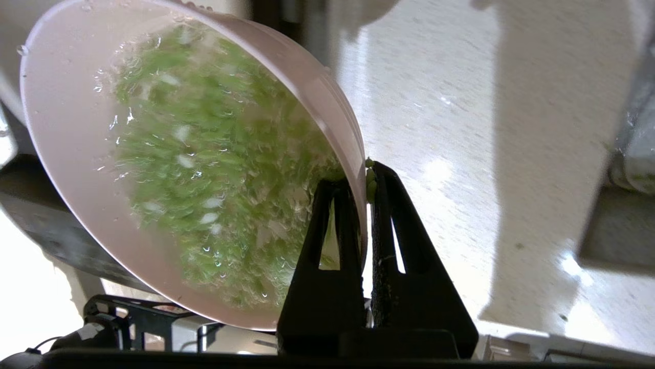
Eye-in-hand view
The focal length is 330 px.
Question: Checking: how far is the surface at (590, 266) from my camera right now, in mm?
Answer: Approx. 333 mm

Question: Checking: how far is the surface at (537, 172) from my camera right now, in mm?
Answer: Approx. 317 mm

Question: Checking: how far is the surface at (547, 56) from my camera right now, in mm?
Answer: Approx. 284 mm

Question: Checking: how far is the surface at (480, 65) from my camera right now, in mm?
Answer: Approx. 301 mm

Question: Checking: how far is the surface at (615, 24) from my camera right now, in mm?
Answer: Approx. 263 mm

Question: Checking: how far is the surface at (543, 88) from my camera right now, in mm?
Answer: Approx. 292 mm

